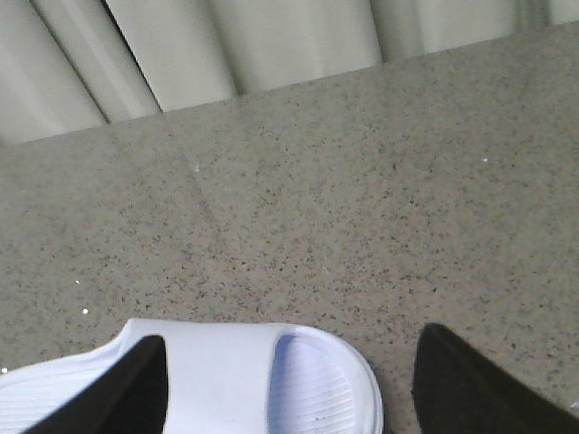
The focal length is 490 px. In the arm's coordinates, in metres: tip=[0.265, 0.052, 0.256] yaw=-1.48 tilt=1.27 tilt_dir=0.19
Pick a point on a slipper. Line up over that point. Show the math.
Slipper: pixel (274, 403)
Spot straight below the gripper: below the image
Error right in the image ≈ -0.042 m
Error up in the image ≈ 0.060 m
Image right, in the arm's axes = (cos(yaw), sin(yaw)) = (cos(-1.48), sin(-1.48)) = (0.091, -0.996)
Image up, in the arm's axes = (-sin(yaw), cos(yaw)) = (0.996, 0.091)
Move = error right × image right + error up × image up = -0.042 × (0.091, -0.996) + 0.060 × (0.996, 0.091) = (0.056, 0.047) m
Target = tip + move = (0.265, 0.052) + (0.056, 0.047) = (0.321, 0.099) m
Distance to move = √(0.056² + 0.047²) = 0.073 m
Lined up before moving (within 0.02 m)? 0.073 ≥ 0.02, so no
